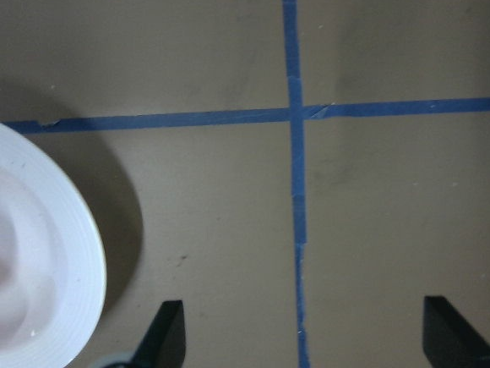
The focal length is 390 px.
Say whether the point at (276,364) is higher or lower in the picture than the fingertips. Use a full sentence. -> In the picture, the point at (276,364) appears lower than the fingertips.
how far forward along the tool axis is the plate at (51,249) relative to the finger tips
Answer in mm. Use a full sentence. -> Counting only the direction the gripper points, the plate at (51,249) is ahead of the jaw tips by 137 millimeters.
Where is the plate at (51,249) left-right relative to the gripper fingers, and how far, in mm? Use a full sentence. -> The off-center distance of the plate at (51,249) from the gripper centerline is 181 millimeters to the left.
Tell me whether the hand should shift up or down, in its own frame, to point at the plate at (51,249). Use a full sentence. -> To aim directly at the plate at (51,249), the end effector must shift, in its own frame, down.
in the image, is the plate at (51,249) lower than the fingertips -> No.
